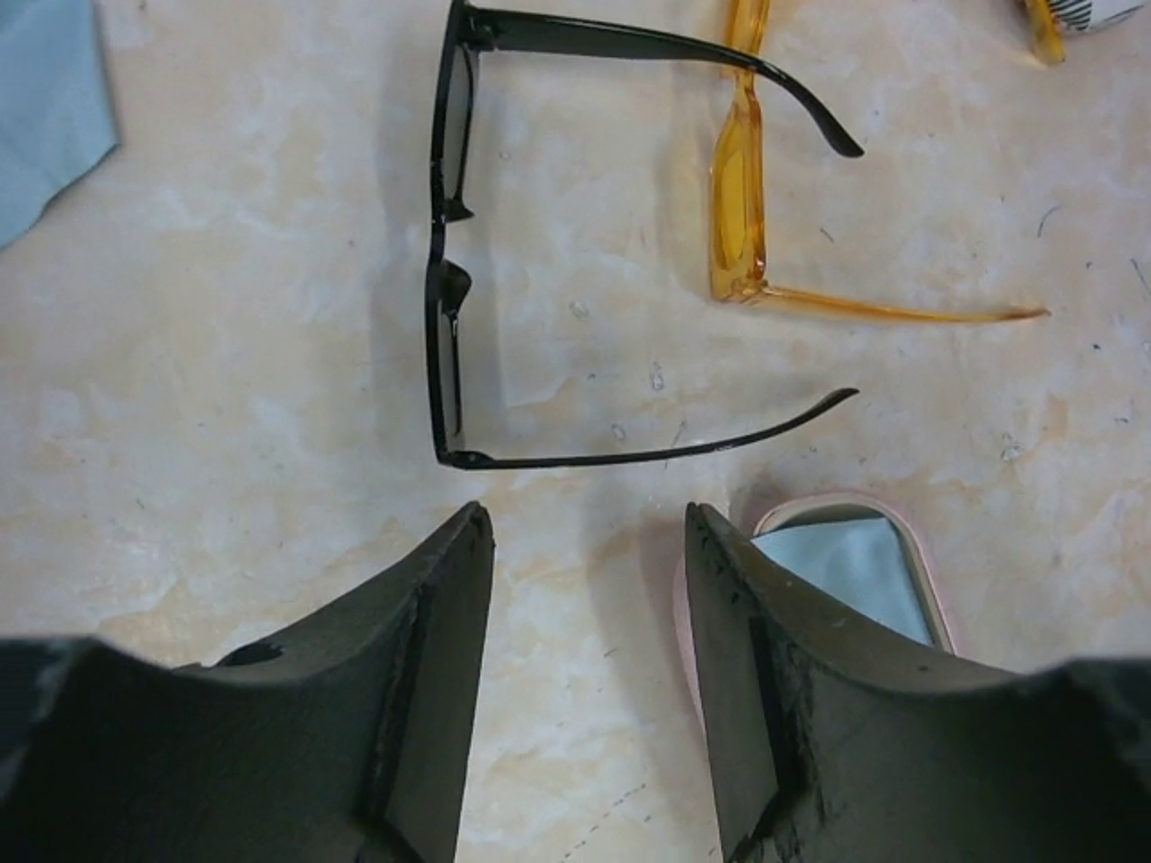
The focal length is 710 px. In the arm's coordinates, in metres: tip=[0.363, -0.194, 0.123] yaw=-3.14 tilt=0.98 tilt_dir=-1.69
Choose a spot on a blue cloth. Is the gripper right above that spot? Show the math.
Blue cloth: at (58, 126)
Going straight down, the gripper lands at: (539, 513)
Gap right in the picture ≈ -0.159 m
Gap up in the picture ≈ 0.124 m
Picture right, in the arm's axes = (cos(yaw), sin(yaw)) = (cos(-3.14), sin(-3.14)) = (-1.000, -0.002)
Picture up, in the arm's axes = (-sin(yaw), cos(yaw)) = (0.002, -1.000)
Move = gap right · picture right + gap up · picture up = -0.159 · (-1.000, -0.002) + 0.124 · (0.002, -1.000) = (0.159, -0.124) m
Goal = tip + move = (0.363, -0.194) + (0.159, -0.124) = (0.522, -0.318) m
Distance to move = √(0.159² + (-0.124)²) = 0.202 m
Lined up (within 0.02 m)? 0.202 ≥ 0.02, so no
